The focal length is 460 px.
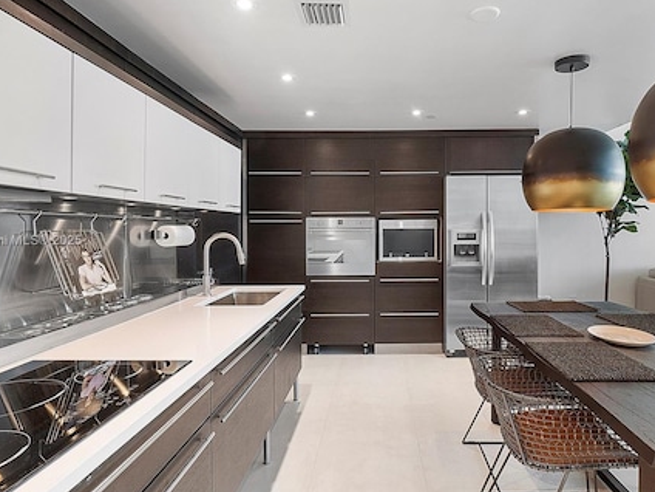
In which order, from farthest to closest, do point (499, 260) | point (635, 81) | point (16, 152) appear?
point (499, 260)
point (635, 81)
point (16, 152)

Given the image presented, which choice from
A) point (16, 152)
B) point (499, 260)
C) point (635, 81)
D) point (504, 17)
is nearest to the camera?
point (16, 152)

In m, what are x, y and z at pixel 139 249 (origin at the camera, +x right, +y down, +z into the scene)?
(-1.15, 0.02, 3.01)

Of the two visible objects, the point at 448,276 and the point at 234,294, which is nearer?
the point at 234,294

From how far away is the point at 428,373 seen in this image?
4434 millimetres

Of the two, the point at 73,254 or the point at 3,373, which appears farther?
the point at 73,254

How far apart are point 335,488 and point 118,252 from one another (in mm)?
1799

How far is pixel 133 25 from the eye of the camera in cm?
255

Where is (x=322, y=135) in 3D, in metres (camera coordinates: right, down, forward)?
(-0.04, -1.24, 5.18)

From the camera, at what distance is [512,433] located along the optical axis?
187cm

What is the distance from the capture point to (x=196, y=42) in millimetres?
2746

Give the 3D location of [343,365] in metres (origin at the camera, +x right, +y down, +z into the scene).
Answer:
(0.19, 1.25, 4.80)

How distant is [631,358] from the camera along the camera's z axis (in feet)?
6.13

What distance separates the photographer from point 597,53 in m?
2.70

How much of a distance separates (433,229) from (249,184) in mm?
2147

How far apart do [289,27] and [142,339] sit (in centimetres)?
173

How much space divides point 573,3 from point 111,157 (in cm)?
229

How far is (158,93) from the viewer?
2662 mm

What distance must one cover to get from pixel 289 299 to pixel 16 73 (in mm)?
2007

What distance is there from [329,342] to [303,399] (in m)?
1.44

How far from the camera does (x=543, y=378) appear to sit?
101 inches

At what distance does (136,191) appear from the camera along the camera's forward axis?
2.37m

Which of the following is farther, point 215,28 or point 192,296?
point 192,296
